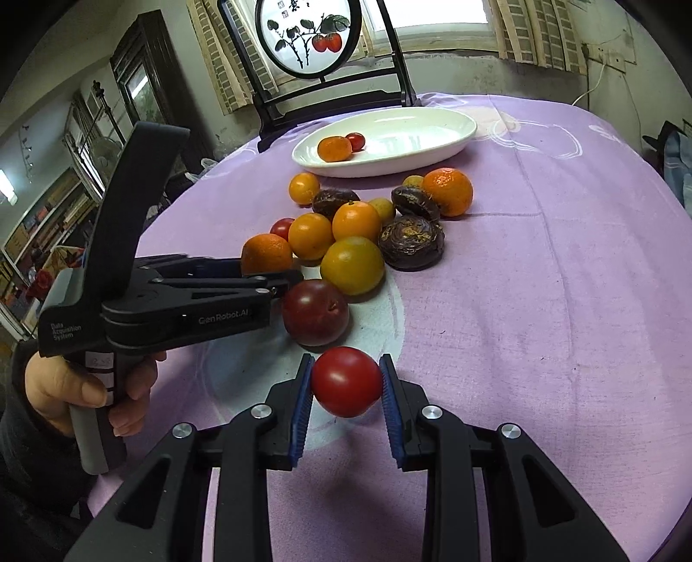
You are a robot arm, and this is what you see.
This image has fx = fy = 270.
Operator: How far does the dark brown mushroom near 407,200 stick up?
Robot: Its top is 1.3 in up.
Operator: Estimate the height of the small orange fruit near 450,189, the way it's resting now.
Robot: I'd say 1.4 in.
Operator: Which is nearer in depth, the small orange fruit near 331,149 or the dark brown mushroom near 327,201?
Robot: The dark brown mushroom is closer to the camera.
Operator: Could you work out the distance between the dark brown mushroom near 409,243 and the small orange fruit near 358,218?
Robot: It comes to 1.7 in.
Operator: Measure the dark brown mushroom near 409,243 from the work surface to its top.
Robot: It stands 0.8 in high.
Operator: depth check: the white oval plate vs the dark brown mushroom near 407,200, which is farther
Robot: The more distant is the white oval plate.
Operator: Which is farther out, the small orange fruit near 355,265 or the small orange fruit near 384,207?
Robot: Looks like the small orange fruit near 384,207.
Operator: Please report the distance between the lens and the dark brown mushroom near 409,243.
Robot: 6.6 in.
